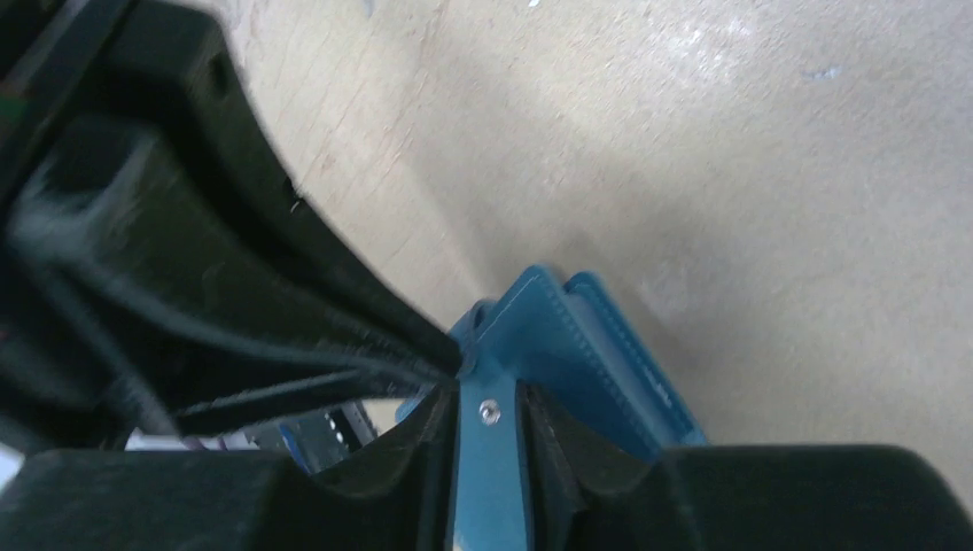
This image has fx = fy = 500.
1. Forward distance along the approach axis, fingertips to the stud near x=490, y=411? Use centimeters.
1 centimetre
2. Follow the gripper's pointing line: does it get within 4 centimetres of the stud near x=490, y=411?
yes
